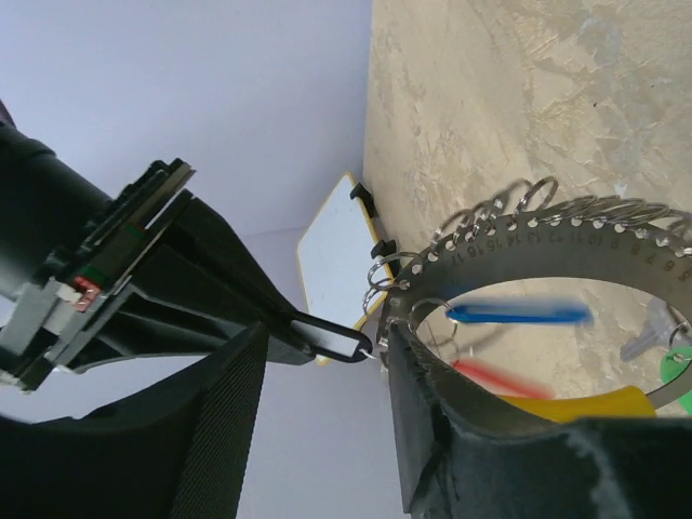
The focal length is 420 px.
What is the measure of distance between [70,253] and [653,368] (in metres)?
0.252

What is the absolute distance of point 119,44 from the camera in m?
0.561

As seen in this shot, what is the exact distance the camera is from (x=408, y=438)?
0.336ft

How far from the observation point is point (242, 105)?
67.4cm

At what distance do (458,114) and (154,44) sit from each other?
458mm

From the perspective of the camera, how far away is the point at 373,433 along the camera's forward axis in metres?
0.691

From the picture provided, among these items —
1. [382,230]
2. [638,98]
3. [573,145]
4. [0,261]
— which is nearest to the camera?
[0,261]

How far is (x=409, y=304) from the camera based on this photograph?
0.569ft

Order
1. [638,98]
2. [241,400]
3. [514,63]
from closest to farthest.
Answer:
1. [241,400]
2. [638,98]
3. [514,63]

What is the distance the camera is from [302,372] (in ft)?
2.465

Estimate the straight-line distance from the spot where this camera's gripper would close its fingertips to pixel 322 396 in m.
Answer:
0.616

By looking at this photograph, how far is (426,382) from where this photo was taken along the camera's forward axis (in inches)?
3.63

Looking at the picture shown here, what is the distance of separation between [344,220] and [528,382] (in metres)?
0.476

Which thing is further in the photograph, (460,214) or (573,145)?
(460,214)

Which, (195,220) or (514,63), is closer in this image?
(195,220)

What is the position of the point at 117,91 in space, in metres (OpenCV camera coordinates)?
(-0.345, -0.253, 0.612)

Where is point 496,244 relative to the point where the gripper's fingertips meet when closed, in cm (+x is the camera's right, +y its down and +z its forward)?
(6.3, -3.2, 1.1)

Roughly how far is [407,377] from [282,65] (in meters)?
0.634

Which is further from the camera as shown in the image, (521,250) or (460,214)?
(460,214)

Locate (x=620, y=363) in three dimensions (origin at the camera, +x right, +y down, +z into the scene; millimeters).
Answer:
(142, 53, 220)

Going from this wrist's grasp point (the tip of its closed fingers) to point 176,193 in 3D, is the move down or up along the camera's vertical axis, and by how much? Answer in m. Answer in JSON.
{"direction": "up", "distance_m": 0.055}

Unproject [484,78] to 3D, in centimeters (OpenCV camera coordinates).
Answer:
(9.7, -13.4, 30.3)

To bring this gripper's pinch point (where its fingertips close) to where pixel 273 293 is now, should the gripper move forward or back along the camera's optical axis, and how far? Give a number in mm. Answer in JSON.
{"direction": "forward", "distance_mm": 32}

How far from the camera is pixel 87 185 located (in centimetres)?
17.2

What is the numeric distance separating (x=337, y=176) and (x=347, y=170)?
0.025 metres

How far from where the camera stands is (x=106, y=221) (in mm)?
148

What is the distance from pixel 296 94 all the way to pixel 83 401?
2.099 feet
